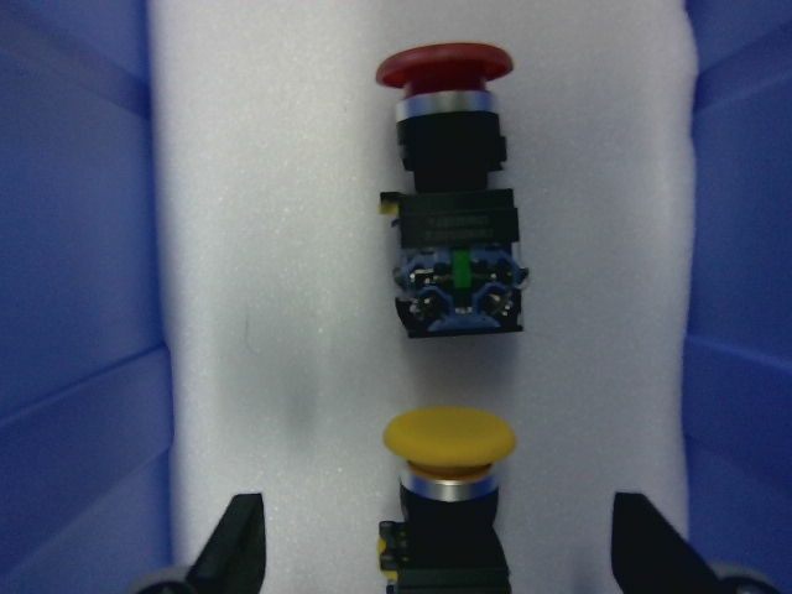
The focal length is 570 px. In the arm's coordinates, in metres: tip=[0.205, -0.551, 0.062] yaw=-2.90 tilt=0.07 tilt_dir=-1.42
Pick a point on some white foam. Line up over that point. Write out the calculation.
White foam: at (295, 361)
Going straight down, the gripper lands at: (443, 504)
Error right in the picture ≈ -0.046 m
Error up in the picture ≈ 0.036 m
Picture right, in the arm's axes = (cos(yaw), sin(yaw)) = (cos(-2.90), sin(-2.90)) = (-0.971, -0.239)
Picture up, in the arm's axes = (-sin(yaw), cos(yaw)) = (0.239, -0.971)
Move = error right × picture right + error up × picture up = -0.046 × (-0.971, -0.239) + 0.036 × (0.239, -0.971) = (0.053, -0.024) m
New position = tip + move = (0.205, -0.551) + (0.053, -0.024) = (0.258, -0.575) m
Distance to move = √(0.053² + (-0.024)²) = 0.058 m
Lined up before the move (within 0.02 m)? 0.058 ≥ 0.02, so no
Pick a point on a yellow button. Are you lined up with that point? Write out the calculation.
Yellow button: at (438, 436)
Going straight down, the gripper lands at: (443, 504)
Error right in the picture ≈ 0.000 m
Error up in the picture ≈ 0.016 m
Picture right, in the arm's axes = (cos(yaw), sin(yaw)) = (cos(-2.90), sin(-2.90)) = (-0.971, -0.239)
Picture up, in the arm's axes = (-sin(yaw), cos(yaw)) = (0.239, -0.971)
Move = error right × picture right + error up × picture up = 0.000 × (-0.971, -0.239) + 0.016 × (0.239, -0.971) = (0.004, -0.016) m
New position = tip + move = (0.205, -0.551) + (0.004, -0.016) = (0.209, -0.567) m
Distance to move = √(0.004² + (-0.016)²) = 0.016 m
Lined up (within 0.02 m)? 0.016 < 0.02, so yes
